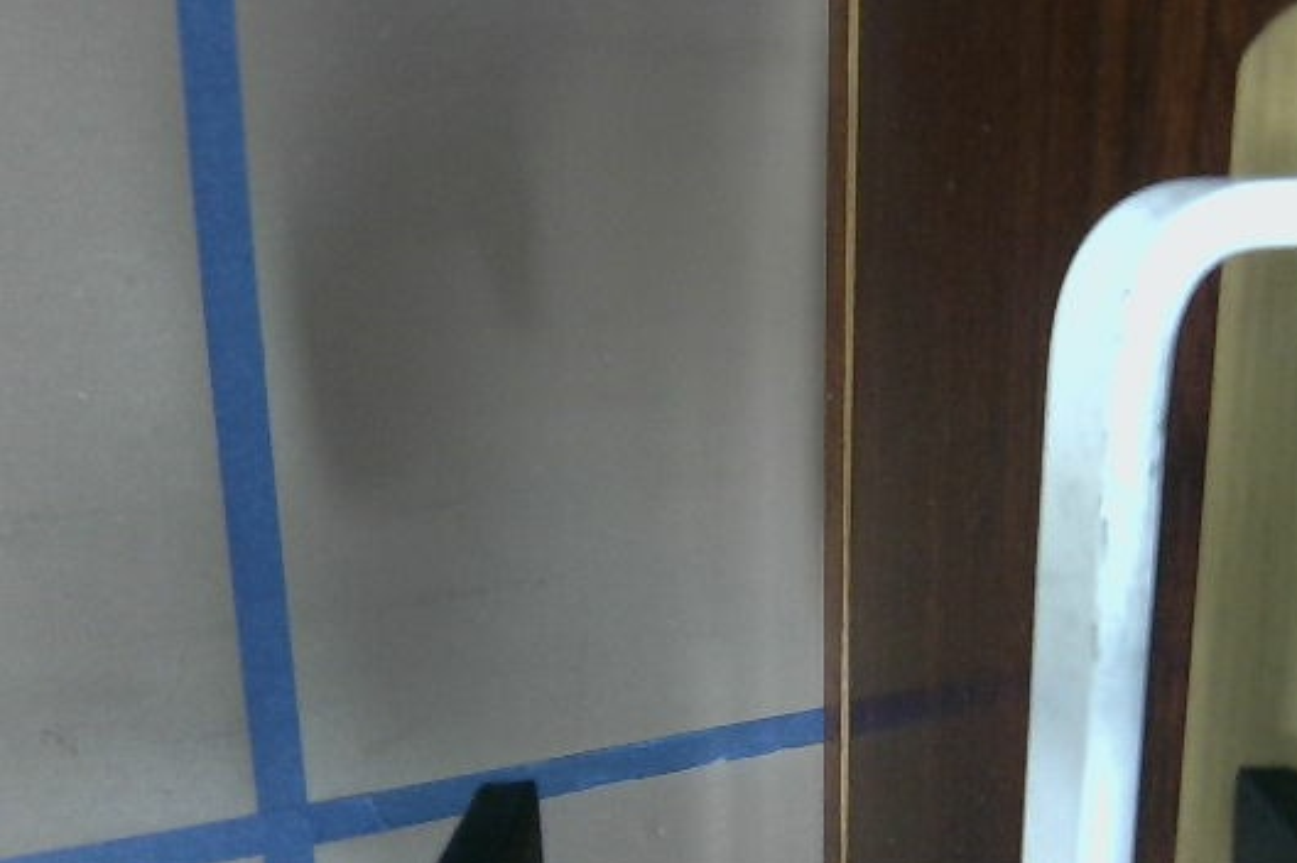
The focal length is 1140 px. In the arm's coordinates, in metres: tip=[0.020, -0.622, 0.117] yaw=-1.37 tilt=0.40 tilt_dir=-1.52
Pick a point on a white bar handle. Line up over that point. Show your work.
White bar handle: pixel (1092, 584)
Where the gripper would land: (650, 555)
Gap right in the picture: about 0.009 m
Gap up in the picture: about 0.041 m, after correcting for the viewing angle (in raw pixels, the point is below the landing spot)
Picture right, in the arm's axes = (cos(yaw), sin(yaw)) = (cos(-1.37), sin(-1.37)) = (0.199, -0.980)
Picture up, in the arm's axes = (-sin(yaw), cos(yaw)) = (0.980, 0.199)
Move = gap right * picture right + gap up * picture up = 0.009 * (0.199, -0.980) + 0.041 * (0.980, 0.199) = (0.042, -0.001) m
Target = tip + move = (0.020, -0.622) + (0.042, -0.001) = (0.062, -0.623) m
Length of the move = sqrt(0.042^2 + (-0.001)^2) = 0.042 m
Lined up to begin with (within 0.02 m)? 0.042 >= 0.02, so no
